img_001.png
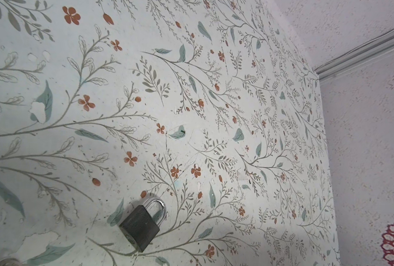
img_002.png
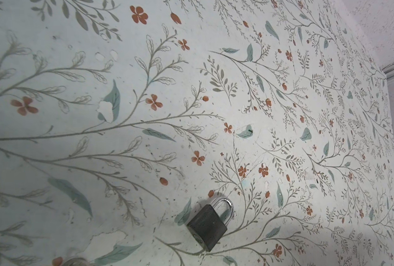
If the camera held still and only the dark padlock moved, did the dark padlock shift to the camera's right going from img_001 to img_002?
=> yes
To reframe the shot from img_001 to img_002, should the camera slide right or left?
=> left
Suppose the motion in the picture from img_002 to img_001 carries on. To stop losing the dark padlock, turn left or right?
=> left
